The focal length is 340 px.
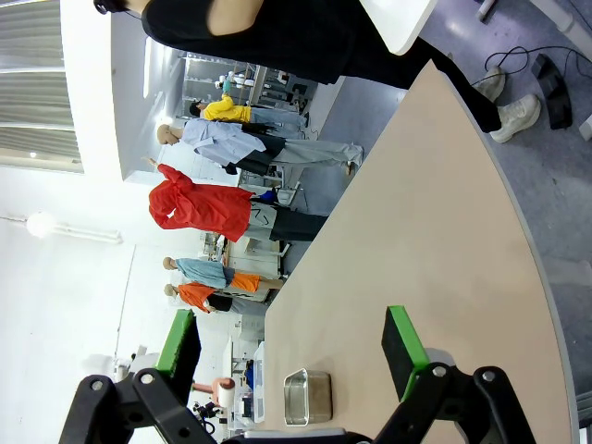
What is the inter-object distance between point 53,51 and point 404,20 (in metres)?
4.297

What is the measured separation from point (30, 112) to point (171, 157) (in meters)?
2.469

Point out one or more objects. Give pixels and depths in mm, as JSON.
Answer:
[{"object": "pan", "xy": [307, 399], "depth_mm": 607}, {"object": "table", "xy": [435, 232], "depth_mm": 423}]

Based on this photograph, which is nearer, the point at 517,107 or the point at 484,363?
the point at 484,363

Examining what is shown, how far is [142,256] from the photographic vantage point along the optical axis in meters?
5.347

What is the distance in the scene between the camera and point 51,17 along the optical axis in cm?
247.6

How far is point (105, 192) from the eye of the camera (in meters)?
4.703

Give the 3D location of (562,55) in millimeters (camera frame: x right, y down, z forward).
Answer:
(1045, -675, 880)

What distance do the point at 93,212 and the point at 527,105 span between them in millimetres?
5751

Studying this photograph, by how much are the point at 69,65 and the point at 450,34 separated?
3736mm

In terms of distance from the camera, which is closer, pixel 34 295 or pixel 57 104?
pixel 57 104

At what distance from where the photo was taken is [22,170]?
4.134 metres

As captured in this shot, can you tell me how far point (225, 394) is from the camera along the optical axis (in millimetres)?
816

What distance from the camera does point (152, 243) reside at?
5.469m

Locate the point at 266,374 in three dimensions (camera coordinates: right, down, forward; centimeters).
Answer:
(-11.5, 56.1, 119.7)

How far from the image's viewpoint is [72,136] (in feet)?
13.229

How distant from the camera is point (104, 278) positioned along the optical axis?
486.6 cm

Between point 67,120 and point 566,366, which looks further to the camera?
point 67,120
